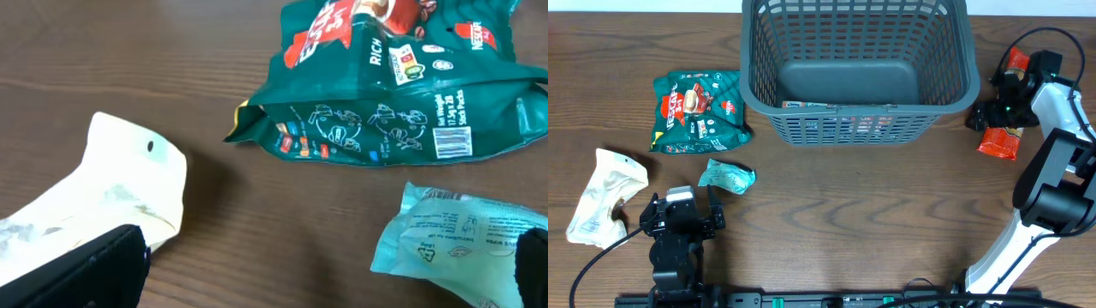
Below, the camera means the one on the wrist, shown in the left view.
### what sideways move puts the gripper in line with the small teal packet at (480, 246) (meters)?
right 0.074 m

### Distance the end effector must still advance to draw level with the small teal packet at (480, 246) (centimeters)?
roughly 6.7 cm

